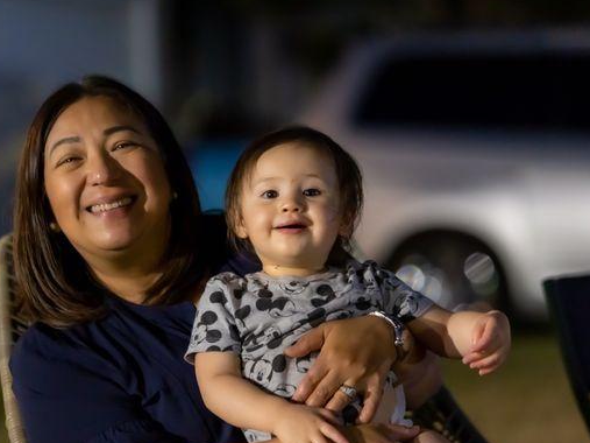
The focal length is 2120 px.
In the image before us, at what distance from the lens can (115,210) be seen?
13.2 ft

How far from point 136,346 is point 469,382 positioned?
221 inches

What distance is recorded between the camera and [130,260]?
4.19m

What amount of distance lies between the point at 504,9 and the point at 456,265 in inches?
317

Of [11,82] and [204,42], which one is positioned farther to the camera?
[204,42]

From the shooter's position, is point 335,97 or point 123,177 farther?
point 335,97

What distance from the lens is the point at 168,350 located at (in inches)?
159

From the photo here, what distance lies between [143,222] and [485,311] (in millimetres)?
688

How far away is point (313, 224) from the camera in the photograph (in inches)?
148

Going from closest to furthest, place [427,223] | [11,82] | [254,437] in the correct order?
[254,437]
[427,223]
[11,82]

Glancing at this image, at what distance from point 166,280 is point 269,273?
422 millimetres

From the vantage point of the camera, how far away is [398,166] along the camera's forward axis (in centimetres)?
1145

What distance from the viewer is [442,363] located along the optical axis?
10241 millimetres

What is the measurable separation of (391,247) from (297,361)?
7.85m

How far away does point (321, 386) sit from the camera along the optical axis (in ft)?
11.9

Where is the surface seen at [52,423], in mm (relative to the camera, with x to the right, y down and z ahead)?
(-437, 365, 3832)

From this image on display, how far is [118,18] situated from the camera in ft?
50.9

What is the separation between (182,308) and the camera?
4.21 metres

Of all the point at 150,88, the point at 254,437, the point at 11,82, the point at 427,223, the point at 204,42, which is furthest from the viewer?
the point at 204,42

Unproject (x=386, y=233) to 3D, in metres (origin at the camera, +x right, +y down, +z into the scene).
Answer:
(0.50, 0.07, 11.45)

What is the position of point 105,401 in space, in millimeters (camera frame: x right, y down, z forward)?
(-345, 327, 3857)

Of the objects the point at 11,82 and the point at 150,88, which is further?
the point at 150,88

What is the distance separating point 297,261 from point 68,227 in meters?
0.54
